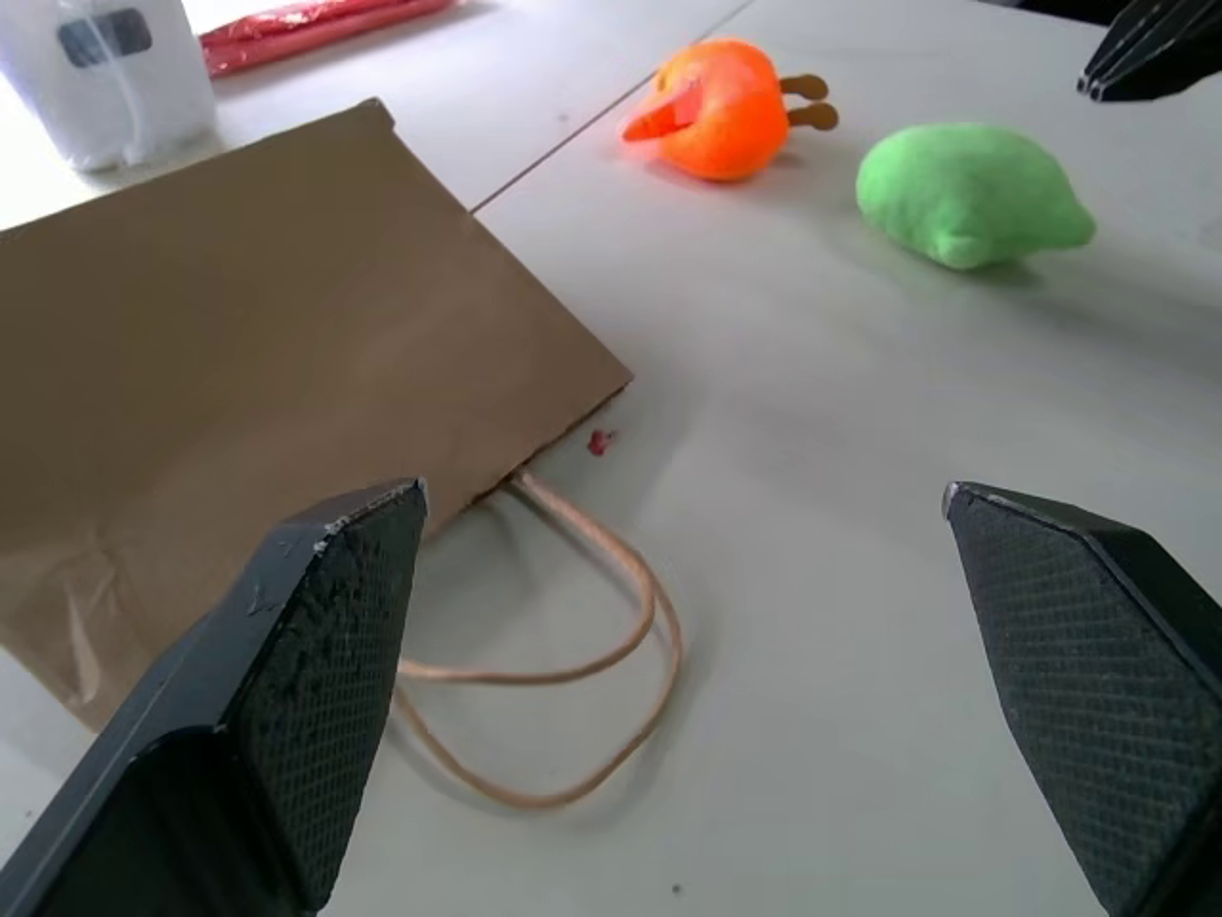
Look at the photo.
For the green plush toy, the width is 97 mm.
